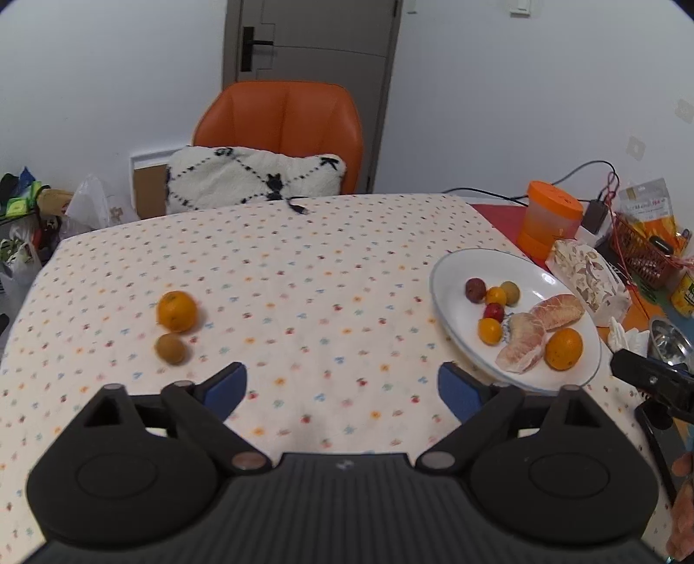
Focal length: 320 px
> camera to the spot at pixel 171,303 distance pls
I need it in mm. Tell me briefly.
The distance from the camera to the spot at pixel 171,303 is 240 mm.
> camera to the spot at pixel 194,431 distance pls
I need it in mm. Tell me briefly.
The distance from the camera to the spot at pixel 194,431 is 68 mm.
> camera to the spot at pixel 197,296 distance pls
I need it in mm. Tell me briefly.
The distance from the camera to the spot at pixel 197,296 is 292 mm.
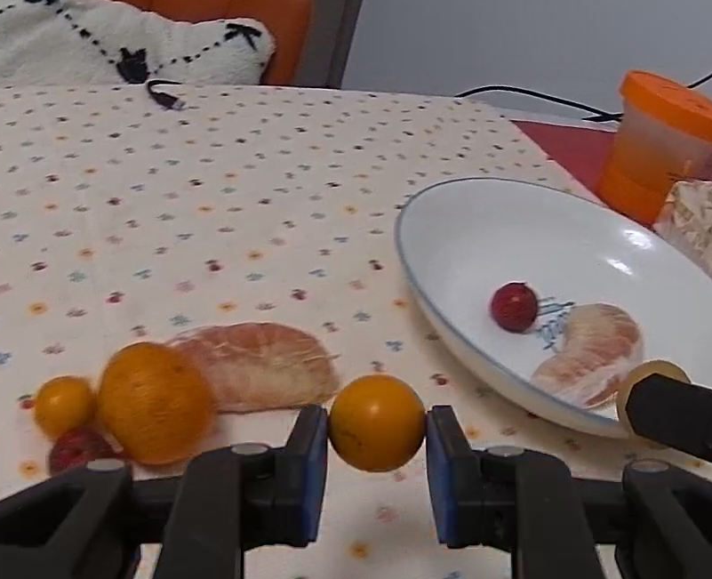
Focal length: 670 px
> camera to the spot at pixel 108,399 distance pls
I need it in mm. Tell me briefly.
The distance from the camera to the spot at pixel 108,399 is 200 mm.
> camera to the spot at pixel 319,122 distance pls
I need it in mm. Tell me briefly.
The distance from the camera to the spot at pixel 319,122 is 483 mm.
> camera to the spot at pixel 474,19 distance pls
I need it in mm. Tell me briefly.
The distance from the camera to the spot at pixel 474,19 is 1298 mm.
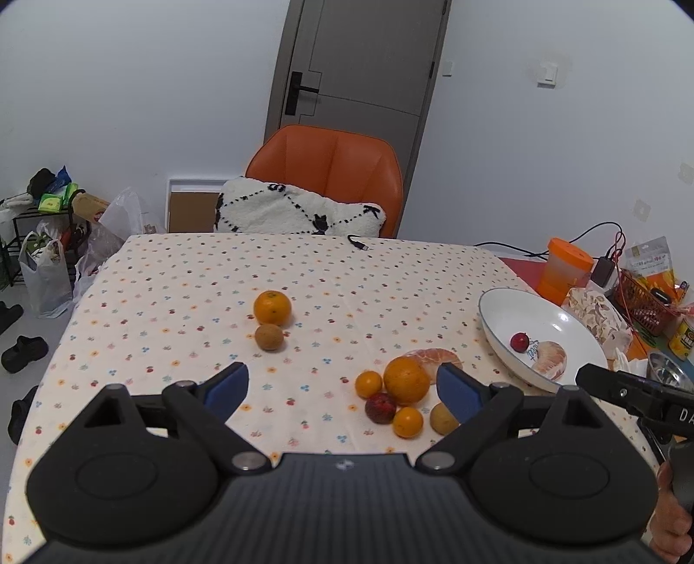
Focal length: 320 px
> camera to the spot at pixel 227,202 distance pls
I need it in mm. Tell me briefly.
The distance from the camera to the spot at pixel 227,202 is 787 mm.
> camera to the spot at pixel 553,454 distance pls
I need it in mm. Tell me briefly.
The distance from the camera to the spot at pixel 553,454 is 53 mm.
> camera to the spot at pixel 114,206 distance pls
I need it in mm. Tell me briefly.
The distance from the camera to the spot at pixel 114,206 is 1128 mm.
